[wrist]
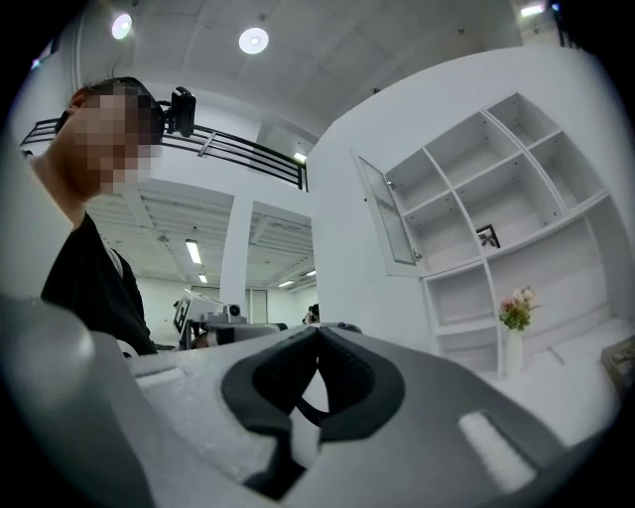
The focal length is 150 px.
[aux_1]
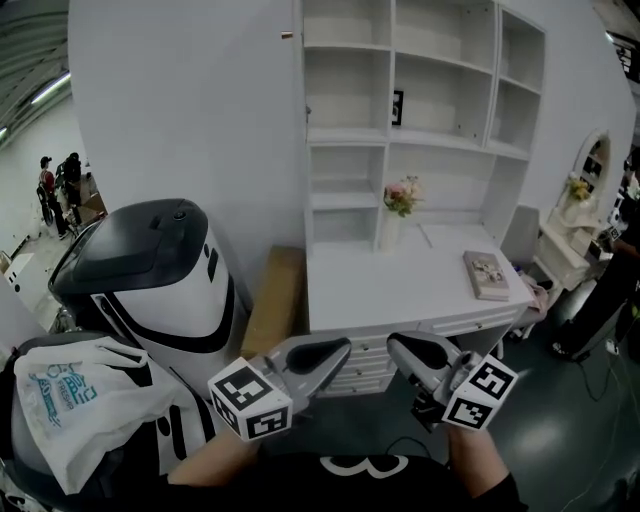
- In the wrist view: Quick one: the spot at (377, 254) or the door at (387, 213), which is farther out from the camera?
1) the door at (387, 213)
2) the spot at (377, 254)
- 2)
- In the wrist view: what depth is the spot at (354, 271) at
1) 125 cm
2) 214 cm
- 1)
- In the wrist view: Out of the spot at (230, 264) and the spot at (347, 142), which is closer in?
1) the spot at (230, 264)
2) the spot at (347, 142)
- 1)
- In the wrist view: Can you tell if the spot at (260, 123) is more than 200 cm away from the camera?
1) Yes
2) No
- 1)
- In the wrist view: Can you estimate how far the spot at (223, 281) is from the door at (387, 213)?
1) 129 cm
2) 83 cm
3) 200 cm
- 1)
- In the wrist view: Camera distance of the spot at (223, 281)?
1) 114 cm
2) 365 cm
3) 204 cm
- 1)
